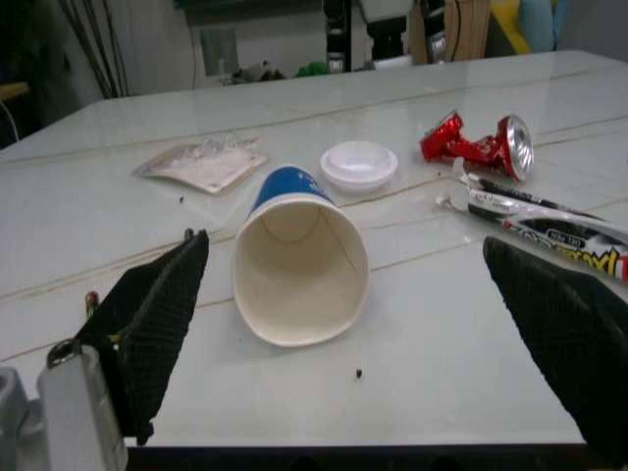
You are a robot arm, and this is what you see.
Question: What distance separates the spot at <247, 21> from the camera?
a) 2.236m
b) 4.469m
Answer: a

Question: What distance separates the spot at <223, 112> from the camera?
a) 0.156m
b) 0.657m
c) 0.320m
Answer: b

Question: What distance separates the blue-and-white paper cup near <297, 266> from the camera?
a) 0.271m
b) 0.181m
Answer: a

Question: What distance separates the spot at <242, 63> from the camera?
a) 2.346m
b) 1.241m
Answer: a

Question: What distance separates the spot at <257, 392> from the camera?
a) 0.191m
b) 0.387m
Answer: a

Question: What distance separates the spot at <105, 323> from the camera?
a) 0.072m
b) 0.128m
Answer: a

